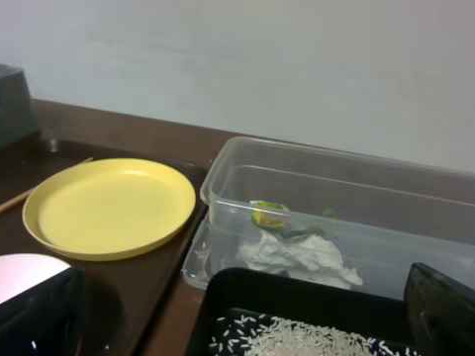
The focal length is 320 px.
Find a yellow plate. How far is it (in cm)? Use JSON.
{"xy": [108, 209], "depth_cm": 37.9}
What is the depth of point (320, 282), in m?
0.283
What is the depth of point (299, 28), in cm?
51.2
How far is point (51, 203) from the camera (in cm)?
37.2
